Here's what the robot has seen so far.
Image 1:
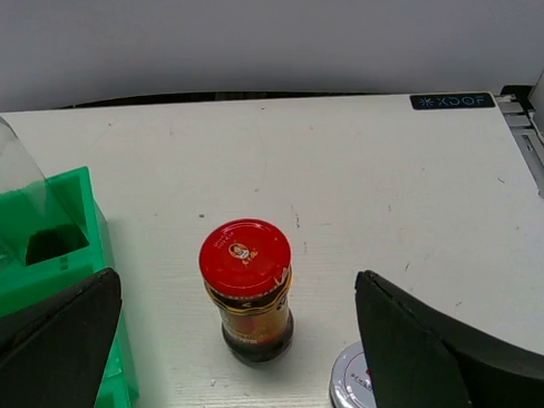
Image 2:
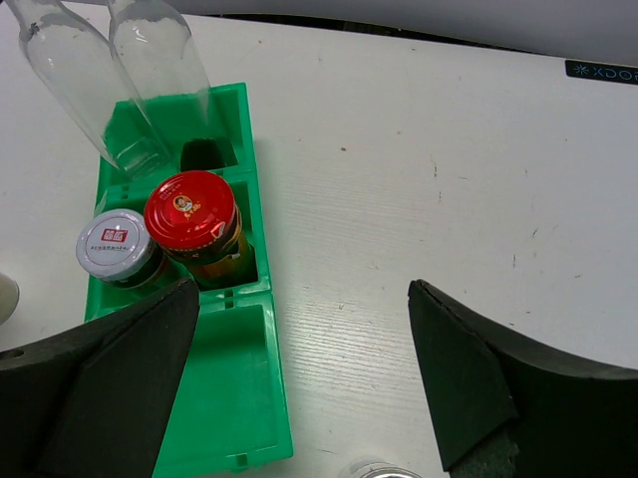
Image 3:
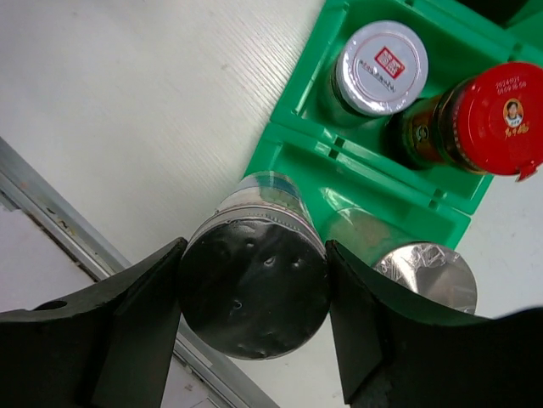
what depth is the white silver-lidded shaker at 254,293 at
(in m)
0.114 m

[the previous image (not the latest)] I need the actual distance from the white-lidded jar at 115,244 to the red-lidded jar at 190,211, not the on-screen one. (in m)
0.086 m

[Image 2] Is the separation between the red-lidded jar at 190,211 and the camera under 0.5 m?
yes

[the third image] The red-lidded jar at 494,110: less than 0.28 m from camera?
yes

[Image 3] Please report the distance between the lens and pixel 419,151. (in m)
0.260 m

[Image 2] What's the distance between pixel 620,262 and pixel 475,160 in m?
0.185 m

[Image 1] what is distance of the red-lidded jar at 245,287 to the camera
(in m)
0.293 m

